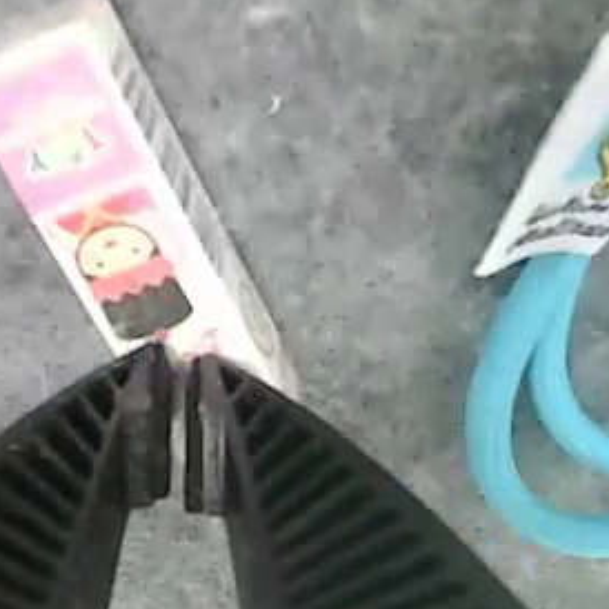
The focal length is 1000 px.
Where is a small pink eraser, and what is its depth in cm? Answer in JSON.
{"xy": [61, 101], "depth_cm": 10.4}
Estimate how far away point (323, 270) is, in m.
0.129
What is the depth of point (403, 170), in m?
0.124
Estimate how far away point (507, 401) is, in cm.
13.6
